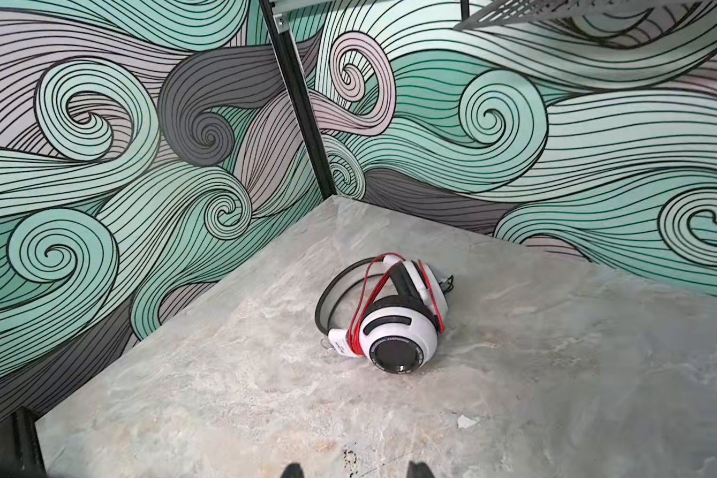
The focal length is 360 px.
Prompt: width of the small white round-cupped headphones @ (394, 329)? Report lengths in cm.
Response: Around 13.7 cm

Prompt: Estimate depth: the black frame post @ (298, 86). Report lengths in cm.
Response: Around 80.1 cm

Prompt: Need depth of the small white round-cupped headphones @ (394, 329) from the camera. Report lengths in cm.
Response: Around 42.7 cm

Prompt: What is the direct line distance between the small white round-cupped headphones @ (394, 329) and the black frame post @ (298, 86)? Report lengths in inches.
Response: Around 24.0 in

